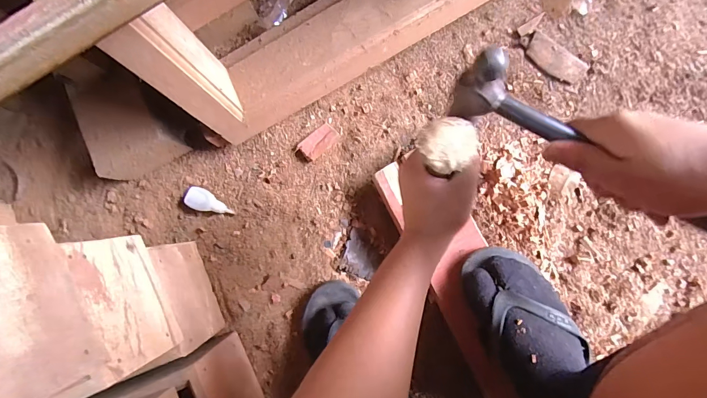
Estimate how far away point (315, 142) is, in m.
0.561
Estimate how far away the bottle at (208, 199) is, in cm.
58.0
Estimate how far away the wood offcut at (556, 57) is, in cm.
52.2
